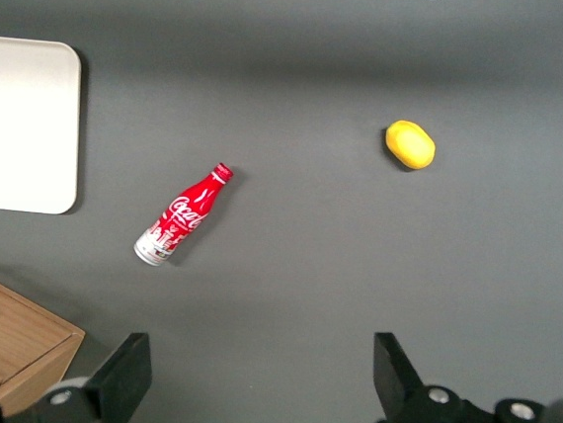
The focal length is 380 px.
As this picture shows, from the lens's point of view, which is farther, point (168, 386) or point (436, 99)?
point (168, 386)

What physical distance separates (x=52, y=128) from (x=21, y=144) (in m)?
0.059

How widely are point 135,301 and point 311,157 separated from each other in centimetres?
37.8

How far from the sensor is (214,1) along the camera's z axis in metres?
0.578

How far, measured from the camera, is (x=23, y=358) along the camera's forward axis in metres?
0.531

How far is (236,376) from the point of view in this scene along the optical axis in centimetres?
65.1

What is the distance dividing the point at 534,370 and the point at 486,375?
0.268 ft

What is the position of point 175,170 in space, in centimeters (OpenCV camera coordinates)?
(-17.0, -6.6, 61.1)

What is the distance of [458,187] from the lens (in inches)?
23.82

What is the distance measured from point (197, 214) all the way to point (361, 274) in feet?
0.925

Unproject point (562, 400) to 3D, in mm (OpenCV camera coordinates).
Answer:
(480, 323, 646)

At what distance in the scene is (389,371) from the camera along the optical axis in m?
0.114

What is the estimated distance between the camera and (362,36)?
580 millimetres

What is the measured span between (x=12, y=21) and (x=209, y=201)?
1.373ft

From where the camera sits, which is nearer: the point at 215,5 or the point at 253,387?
the point at 215,5

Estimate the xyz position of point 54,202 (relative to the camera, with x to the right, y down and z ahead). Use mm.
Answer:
(-371, -15, 619)

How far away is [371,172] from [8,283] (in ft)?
2.082

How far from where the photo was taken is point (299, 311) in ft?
2.083

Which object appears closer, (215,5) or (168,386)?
(215,5)

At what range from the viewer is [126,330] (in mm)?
645

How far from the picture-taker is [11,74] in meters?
0.596
